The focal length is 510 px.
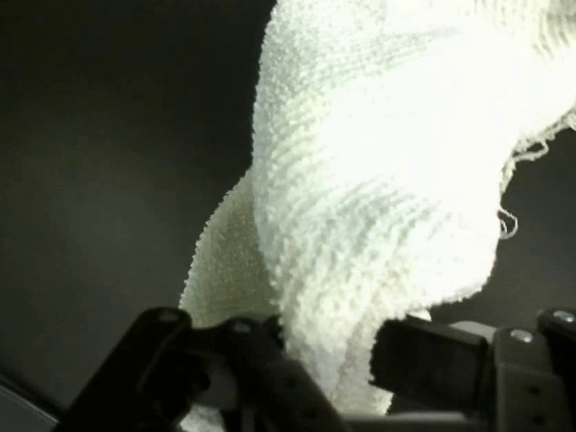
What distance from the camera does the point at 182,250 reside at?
32.5 cm

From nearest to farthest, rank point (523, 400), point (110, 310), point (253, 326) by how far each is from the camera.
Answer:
point (523, 400)
point (253, 326)
point (110, 310)

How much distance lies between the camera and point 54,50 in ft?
0.887

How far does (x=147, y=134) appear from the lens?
291 millimetres

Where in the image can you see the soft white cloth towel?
[397,124]

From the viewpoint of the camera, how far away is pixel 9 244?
0.329 meters

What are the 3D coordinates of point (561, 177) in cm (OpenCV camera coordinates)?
(14.6, -2.1, 29.1)

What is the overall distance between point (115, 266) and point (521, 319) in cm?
26.5

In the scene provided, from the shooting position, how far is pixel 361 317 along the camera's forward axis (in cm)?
13.1

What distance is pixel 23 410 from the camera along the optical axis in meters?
0.400

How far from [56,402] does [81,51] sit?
287mm

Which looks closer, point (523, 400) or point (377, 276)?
point (523, 400)

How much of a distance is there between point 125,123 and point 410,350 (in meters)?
0.219

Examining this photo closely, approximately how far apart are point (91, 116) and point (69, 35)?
45mm

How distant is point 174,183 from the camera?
305 mm

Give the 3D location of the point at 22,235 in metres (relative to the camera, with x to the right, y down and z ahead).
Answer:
(-0.180, 0.013, 0.326)

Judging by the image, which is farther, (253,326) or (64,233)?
(64,233)

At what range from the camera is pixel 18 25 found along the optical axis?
264 millimetres
